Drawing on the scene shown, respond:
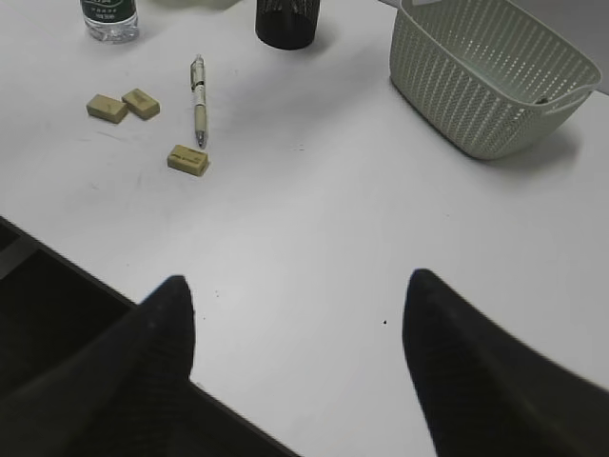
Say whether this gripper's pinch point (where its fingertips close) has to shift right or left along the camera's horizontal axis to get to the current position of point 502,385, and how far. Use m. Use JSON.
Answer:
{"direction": "right", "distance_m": 0.031}

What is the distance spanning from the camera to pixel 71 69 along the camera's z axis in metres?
0.509

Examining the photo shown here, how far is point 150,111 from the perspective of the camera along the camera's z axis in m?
0.475

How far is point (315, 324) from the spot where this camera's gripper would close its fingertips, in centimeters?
25.3

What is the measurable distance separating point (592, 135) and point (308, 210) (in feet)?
1.222

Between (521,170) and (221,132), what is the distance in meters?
0.323

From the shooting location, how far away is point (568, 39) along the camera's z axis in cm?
61.0

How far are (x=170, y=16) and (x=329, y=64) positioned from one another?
0.210m

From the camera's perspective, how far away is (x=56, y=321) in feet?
3.540

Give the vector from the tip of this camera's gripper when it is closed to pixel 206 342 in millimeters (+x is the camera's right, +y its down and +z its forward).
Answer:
(-73, 71, 225)

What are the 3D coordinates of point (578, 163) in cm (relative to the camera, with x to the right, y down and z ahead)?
(30.3, -5.4, 52.5)

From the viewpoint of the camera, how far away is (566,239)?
0.454m

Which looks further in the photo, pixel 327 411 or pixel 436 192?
pixel 436 192

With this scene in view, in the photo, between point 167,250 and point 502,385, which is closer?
point 502,385

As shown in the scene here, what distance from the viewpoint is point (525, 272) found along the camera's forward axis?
42.2cm

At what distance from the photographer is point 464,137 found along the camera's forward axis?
492 millimetres

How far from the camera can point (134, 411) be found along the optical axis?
8.1cm

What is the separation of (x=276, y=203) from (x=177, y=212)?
3.50 inches

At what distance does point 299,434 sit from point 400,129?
1.096 ft

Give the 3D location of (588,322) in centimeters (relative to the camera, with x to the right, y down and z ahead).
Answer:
(23.9, 9.4, 39.9)

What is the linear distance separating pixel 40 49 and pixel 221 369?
1.377ft

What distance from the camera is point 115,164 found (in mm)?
438

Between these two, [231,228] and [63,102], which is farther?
[63,102]

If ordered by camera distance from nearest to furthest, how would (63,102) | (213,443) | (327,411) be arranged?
(327,411) → (63,102) → (213,443)

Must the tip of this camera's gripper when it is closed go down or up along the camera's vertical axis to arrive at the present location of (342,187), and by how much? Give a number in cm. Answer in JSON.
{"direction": "up", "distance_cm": 4.9}

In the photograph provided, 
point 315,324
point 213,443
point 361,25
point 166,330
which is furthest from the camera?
point 213,443

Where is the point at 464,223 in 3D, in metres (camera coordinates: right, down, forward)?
(0.152, 0.011, 0.450)
